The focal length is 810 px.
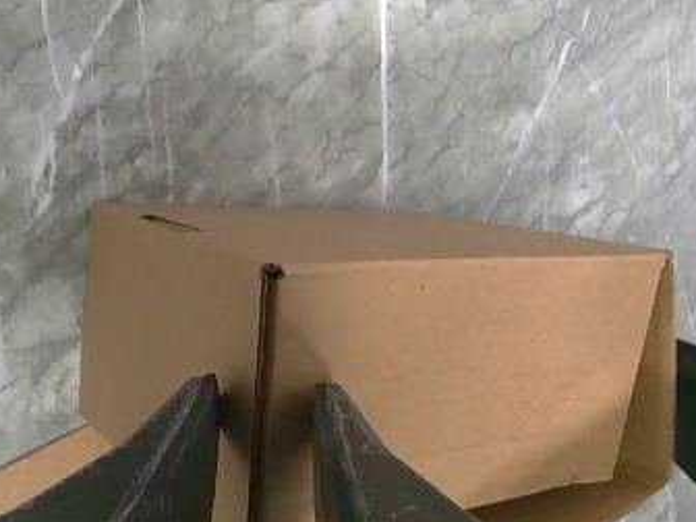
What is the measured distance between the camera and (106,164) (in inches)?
8.62

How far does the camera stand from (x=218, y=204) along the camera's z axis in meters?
0.239

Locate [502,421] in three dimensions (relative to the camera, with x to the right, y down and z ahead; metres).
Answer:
(0.033, 0.035, 0.178)

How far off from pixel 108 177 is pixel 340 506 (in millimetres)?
153

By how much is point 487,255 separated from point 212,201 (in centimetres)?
10.0

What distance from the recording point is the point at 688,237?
0.365m

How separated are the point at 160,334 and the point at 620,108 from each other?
22.6 cm

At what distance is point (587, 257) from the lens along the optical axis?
18.0 cm

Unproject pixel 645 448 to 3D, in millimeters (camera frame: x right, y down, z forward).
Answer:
(74, 47, 205)

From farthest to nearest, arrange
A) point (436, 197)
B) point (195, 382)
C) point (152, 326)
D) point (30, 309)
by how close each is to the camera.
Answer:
point (436, 197), point (30, 309), point (152, 326), point (195, 382)

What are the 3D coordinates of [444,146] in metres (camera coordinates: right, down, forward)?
(0.032, -0.039, 0.282)

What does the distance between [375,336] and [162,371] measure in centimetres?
5.1

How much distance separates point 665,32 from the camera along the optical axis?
0.337 m

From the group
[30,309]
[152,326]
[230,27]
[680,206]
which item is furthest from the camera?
[680,206]

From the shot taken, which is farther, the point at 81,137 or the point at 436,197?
the point at 436,197

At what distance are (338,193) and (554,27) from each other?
108mm

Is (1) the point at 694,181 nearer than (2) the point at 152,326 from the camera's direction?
No

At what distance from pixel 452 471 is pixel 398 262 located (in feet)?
0.168

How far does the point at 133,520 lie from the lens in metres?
0.082

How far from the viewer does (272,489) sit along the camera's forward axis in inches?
5.68

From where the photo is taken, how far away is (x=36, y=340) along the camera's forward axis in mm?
214

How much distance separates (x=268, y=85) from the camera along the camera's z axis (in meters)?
0.243
